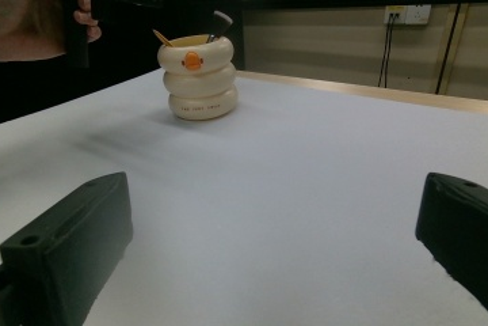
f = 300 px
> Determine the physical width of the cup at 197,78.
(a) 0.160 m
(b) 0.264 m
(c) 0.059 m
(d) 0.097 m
(d) 0.097 m
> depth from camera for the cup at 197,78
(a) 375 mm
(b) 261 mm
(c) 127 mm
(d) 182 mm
(a) 375 mm
